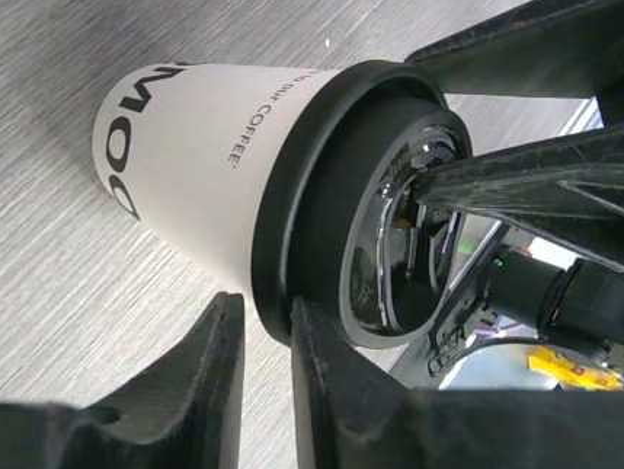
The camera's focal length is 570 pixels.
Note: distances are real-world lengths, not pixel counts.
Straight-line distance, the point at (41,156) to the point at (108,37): 2.0 inches.
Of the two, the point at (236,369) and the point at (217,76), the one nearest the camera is the point at (236,369).
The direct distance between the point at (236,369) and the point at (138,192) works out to 3.7 inches.
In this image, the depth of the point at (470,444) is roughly 1.3 inches.
